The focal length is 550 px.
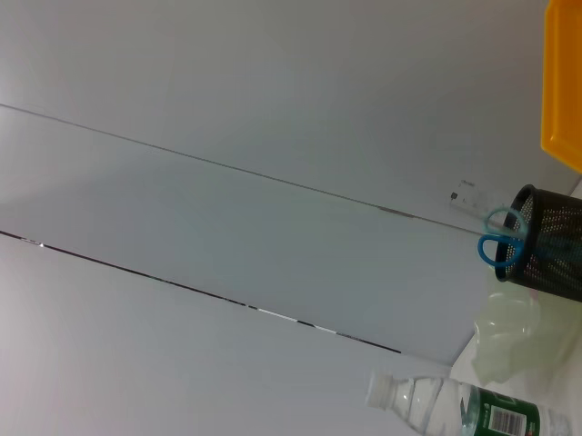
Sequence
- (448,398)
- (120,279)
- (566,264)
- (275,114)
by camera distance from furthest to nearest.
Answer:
(120,279), (275,114), (448,398), (566,264)

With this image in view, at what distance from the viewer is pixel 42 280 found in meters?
1.119

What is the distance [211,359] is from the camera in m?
1.038

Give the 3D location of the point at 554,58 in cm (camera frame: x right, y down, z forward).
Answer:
(19.7, -12.3, 42.5)

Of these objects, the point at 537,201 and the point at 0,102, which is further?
the point at 0,102

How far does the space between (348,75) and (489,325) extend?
0.350 meters

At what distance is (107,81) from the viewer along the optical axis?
0.744 metres

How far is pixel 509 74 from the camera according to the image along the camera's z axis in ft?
1.868

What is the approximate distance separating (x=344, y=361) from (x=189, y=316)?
12.36 inches

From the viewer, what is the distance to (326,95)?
656 mm

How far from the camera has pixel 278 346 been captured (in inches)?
41.81

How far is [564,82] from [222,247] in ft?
2.219

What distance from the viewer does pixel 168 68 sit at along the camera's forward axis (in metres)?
0.695

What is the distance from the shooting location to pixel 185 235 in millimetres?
980

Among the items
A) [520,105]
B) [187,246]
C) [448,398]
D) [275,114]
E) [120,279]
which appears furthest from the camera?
[120,279]

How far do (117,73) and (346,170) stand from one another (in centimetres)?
32.6

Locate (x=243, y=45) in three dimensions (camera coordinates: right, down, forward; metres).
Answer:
(-0.062, -0.200, 0.637)

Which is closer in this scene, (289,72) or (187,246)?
(289,72)

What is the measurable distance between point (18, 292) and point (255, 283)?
478mm

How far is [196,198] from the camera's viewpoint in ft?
2.909

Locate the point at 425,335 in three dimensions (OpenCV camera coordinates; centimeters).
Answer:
(23.1, 21.1, 99.8)

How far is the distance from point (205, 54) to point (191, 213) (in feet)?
1.075
